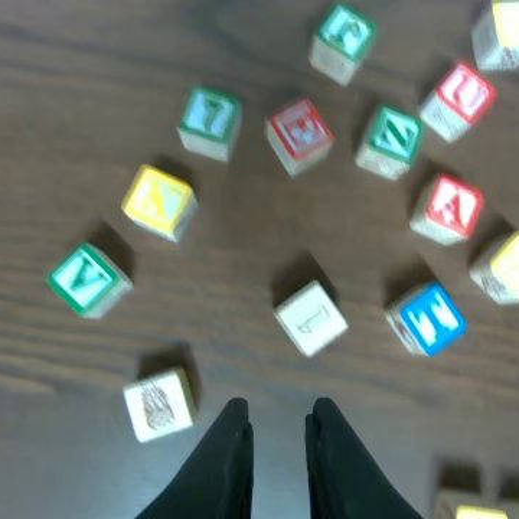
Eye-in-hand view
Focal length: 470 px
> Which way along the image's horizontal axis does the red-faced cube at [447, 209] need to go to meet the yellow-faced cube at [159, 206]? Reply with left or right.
Left
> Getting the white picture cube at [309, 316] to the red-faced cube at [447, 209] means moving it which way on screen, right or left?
Right
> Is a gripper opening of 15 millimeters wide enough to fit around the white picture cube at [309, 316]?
No
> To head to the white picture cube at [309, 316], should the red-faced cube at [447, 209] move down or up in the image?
Down
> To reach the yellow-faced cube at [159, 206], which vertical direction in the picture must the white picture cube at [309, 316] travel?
Up
